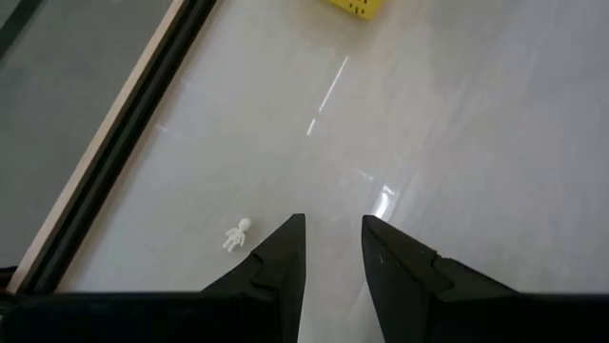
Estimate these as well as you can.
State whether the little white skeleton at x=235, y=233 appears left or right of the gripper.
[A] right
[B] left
B
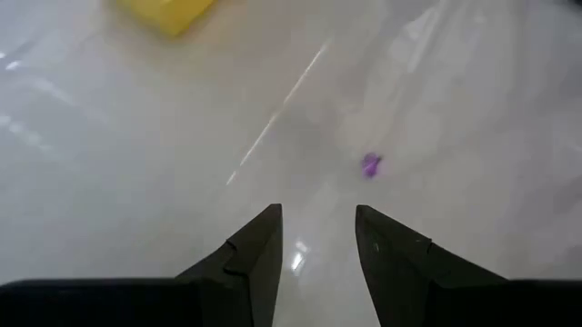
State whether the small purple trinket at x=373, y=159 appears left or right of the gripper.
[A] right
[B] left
A
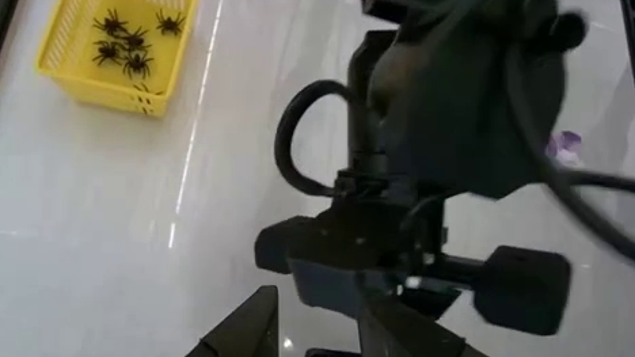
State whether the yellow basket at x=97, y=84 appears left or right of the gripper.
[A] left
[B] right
A
